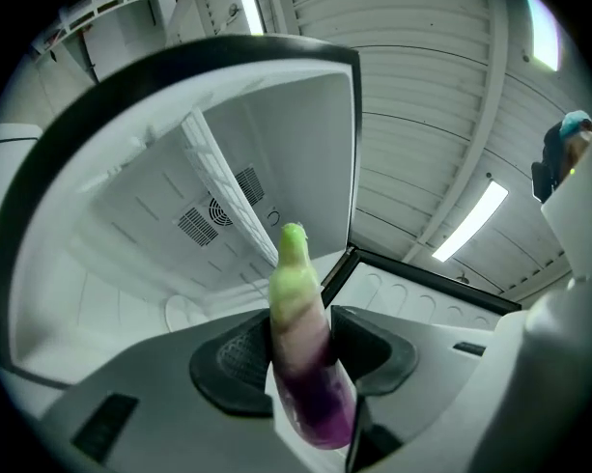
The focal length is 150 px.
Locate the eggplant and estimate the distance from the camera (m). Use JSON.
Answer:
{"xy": [293, 281], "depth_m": 0.079}

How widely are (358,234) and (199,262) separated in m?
2.883

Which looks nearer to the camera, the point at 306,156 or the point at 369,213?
the point at 306,156

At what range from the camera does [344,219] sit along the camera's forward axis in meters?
0.289

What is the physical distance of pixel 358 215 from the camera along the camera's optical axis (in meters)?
2.436

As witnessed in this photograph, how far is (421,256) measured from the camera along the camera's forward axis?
180.2 centimetres

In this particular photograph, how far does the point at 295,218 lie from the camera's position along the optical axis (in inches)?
16.67

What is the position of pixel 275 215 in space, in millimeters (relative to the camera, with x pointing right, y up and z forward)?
(-57, 59, 409)

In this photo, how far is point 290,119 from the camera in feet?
0.634

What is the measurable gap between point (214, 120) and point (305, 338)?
0.304 metres

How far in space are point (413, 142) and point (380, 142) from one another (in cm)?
38.6

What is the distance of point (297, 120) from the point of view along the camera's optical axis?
18.7 centimetres

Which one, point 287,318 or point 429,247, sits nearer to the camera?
point 287,318

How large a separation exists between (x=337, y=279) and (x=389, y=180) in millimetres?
1893

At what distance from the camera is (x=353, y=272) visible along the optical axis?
0.315 metres

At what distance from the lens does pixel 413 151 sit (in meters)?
1.159

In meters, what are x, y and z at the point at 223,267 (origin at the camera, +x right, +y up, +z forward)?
(-0.187, -0.081, 0.353)

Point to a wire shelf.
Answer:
(230, 191)

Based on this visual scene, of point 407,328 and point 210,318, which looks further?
point 210,318
